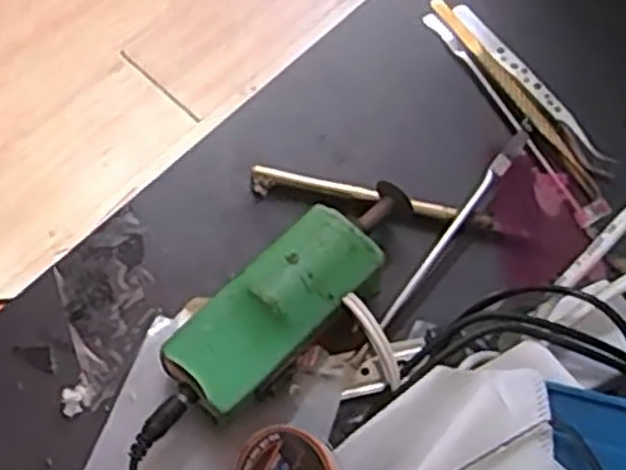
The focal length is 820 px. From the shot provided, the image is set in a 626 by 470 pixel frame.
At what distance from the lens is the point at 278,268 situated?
34.0 cm

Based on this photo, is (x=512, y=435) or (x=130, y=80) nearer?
(x=512, y=435)

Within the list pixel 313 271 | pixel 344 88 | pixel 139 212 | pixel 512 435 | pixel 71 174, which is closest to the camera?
pixel 512 435

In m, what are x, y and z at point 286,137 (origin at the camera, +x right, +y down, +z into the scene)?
(-0.014, -0.048, 0.408)

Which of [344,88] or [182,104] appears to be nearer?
[344,88]

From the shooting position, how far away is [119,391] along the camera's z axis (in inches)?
13.43

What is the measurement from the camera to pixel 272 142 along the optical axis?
40.4 cm

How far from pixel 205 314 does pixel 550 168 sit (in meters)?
0.186

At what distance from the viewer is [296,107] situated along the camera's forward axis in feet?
1.359

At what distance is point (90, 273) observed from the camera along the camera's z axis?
0.366 meters

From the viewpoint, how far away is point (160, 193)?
1.259 ft

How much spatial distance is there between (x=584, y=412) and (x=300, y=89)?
0.676 ft

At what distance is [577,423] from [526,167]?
0.142 meters

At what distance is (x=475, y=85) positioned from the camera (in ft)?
1.419

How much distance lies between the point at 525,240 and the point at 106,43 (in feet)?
3.625

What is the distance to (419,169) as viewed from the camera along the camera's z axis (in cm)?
40.5

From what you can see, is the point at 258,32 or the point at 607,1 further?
the point at 258,32

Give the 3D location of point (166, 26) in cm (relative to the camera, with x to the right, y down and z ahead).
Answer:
(-25.0, -35.7, 138.6)

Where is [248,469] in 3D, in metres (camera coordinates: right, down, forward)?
(-0.026, 0.094, 0.323)

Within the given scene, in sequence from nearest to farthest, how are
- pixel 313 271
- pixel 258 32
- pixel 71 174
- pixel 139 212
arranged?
pixel 313 271, pixel 139 212, pixel 71 174, pixel 258 32

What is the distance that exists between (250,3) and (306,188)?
111.9cm

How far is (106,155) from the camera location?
50.29 inches

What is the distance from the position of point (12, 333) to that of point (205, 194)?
110 mm
